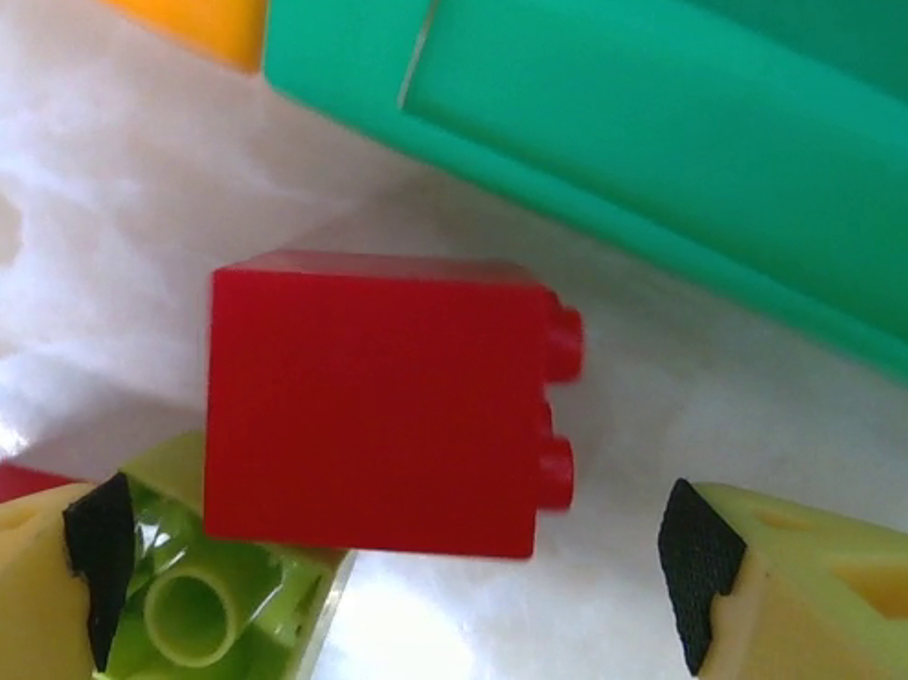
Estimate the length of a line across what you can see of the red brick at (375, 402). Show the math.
Actual span ≈ 4.0 cm
Edges: (206, 392), (551, 413)
Apparent span = √((551 - 206)² + (413 - 392)²) = 346 px
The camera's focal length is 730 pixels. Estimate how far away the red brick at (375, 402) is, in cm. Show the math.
Depth = focal length · actual span / apparent span = 730 · 4.0 / 346 = 8.4 cm
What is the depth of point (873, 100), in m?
0.061
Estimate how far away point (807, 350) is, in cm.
10.9
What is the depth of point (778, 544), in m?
0.073
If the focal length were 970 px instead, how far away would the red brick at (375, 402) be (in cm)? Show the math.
Depth = focal length · actual span / apparent span = 970 · 4.0 / 346 = 11.2 cm
